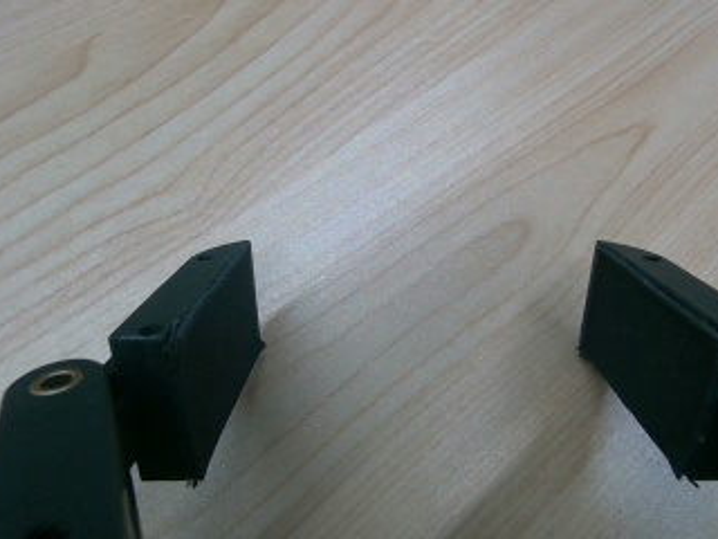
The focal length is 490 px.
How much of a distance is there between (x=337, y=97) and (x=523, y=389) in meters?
0.091

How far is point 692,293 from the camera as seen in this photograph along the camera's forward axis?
0.069 m

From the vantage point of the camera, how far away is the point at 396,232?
0.115 meters

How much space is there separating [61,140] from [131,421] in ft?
0.327

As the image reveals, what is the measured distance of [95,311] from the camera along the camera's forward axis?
0.109 meters

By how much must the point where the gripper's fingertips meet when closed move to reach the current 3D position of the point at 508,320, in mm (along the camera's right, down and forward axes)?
(16, 5, -8)

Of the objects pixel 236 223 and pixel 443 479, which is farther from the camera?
pixel 236 223

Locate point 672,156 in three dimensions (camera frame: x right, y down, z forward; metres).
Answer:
(0.082, -0.030, 0.122)

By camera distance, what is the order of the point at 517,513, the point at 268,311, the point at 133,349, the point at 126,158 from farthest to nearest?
1. the point at 126,158
2. the point at 268,311
3. the point at 517,513
4. the point at 133,349

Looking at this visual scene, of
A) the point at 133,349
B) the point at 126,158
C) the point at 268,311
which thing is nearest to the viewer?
the point at 133,349

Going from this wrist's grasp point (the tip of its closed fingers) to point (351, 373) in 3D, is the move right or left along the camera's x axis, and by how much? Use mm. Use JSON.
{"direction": "left", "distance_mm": 18}

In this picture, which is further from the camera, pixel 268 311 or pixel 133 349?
pixel 268 311

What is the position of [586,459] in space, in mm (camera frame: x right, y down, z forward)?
(43, 36, 90)

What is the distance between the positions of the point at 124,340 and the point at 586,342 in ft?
0.275

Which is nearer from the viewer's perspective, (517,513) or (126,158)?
(517,513)

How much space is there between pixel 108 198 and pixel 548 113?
0.384 feet

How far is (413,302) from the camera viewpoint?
10.7 cm

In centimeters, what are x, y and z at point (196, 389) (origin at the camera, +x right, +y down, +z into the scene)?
(-2.3, 1.7, 6.9)

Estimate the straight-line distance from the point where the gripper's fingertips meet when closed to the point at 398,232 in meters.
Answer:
0.017

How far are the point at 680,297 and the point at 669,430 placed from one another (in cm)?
2.0

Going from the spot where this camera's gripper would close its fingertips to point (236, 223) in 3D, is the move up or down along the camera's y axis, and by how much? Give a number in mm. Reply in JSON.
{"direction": "up", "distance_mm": 17}

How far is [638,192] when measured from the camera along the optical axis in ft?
0.385

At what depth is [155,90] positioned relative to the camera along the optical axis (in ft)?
0.459

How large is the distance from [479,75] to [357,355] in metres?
0.089

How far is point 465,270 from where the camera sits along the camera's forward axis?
0.360ft

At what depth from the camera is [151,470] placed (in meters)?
0.068

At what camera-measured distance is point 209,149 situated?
0.424 ft
